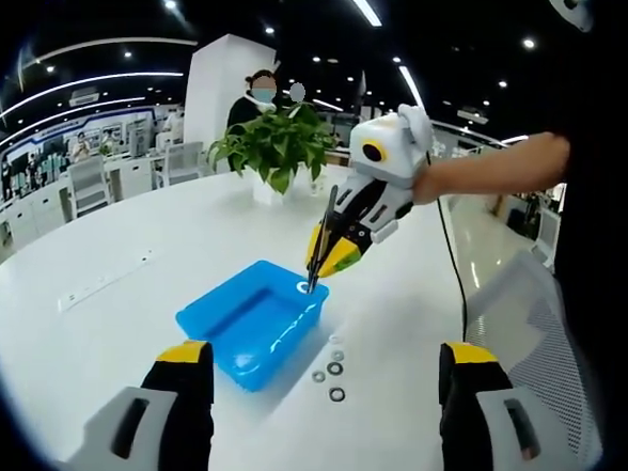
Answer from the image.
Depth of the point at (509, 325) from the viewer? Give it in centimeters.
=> roughly 22.7 cm
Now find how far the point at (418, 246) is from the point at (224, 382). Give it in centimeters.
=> roughly 54.8 cm
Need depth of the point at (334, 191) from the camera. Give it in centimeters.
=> roughly 26.7 cm
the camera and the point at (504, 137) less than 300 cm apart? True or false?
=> false
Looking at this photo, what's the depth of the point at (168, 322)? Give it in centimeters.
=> roughly 26.1 cm
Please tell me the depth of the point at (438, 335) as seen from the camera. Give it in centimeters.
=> roughly 28.4 cm
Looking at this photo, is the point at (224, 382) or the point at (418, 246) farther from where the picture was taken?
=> the point at (418, 246)
